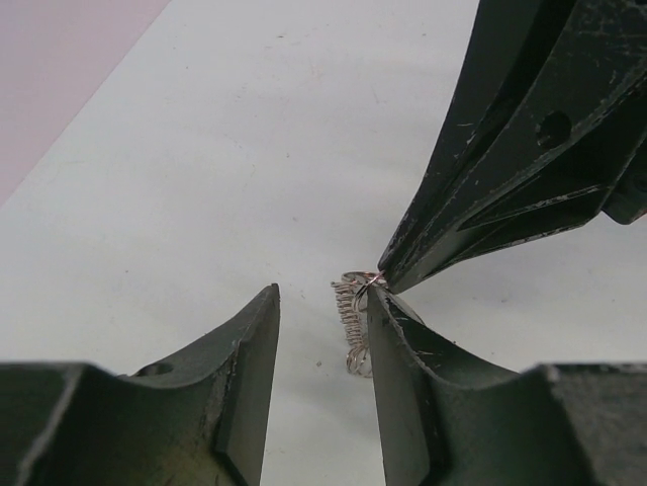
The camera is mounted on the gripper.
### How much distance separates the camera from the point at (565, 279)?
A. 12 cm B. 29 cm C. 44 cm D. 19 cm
B

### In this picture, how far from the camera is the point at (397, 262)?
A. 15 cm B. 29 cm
A

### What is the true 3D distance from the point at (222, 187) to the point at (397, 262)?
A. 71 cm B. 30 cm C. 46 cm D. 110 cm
B

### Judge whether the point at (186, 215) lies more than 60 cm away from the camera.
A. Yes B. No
B

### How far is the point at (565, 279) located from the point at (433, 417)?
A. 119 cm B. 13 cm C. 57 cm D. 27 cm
D

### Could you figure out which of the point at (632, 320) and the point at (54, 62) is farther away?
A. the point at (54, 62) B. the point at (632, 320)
A

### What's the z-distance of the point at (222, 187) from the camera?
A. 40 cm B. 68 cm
A

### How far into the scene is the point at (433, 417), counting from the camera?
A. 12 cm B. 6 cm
B

